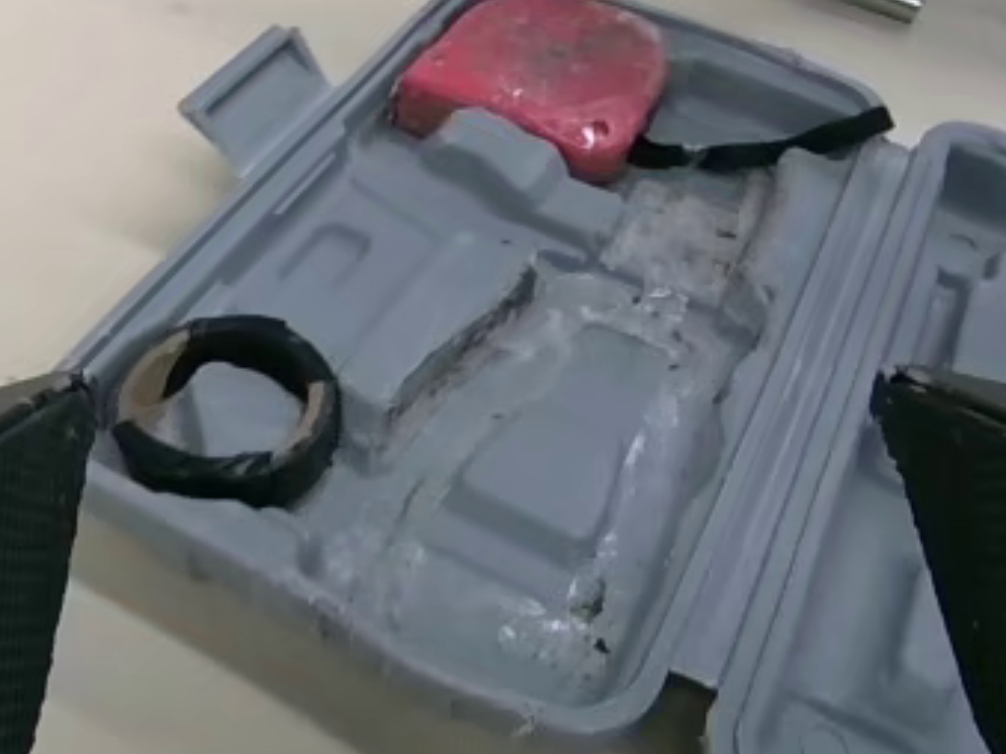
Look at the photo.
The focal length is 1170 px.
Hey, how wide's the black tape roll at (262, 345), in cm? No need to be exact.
4 cm.
